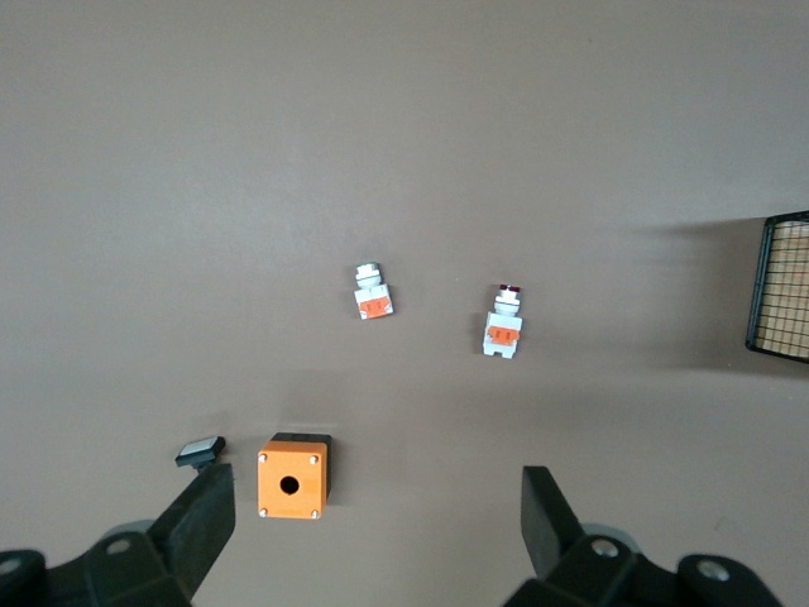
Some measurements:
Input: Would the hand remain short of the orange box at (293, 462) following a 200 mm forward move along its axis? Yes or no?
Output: Yes
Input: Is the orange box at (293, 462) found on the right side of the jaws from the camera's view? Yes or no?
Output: No
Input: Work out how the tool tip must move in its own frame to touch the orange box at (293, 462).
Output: 118 mm to the left / 141 mm down / 369 mm forward
